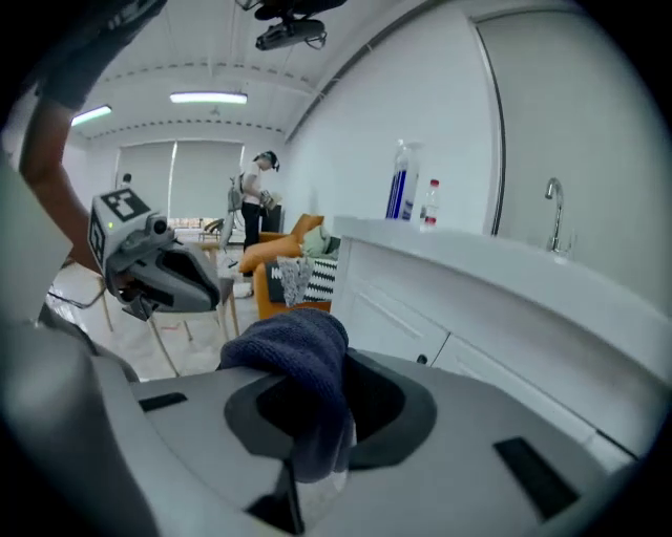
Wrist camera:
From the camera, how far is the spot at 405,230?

around 236 millimeters

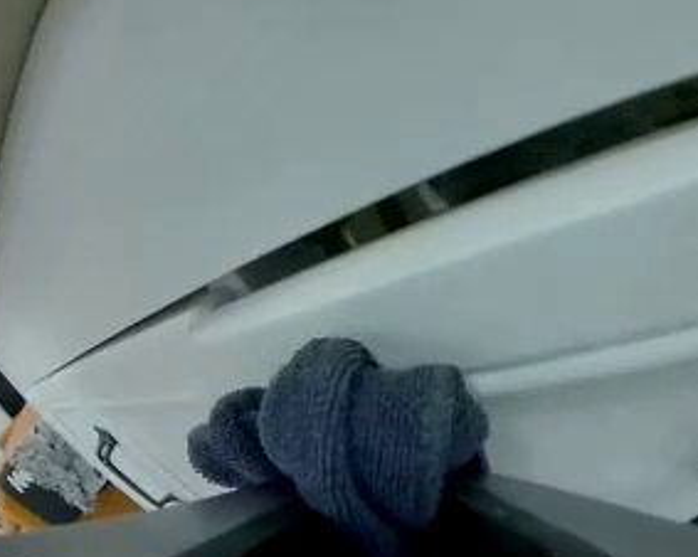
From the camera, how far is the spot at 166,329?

around 123 millimeters

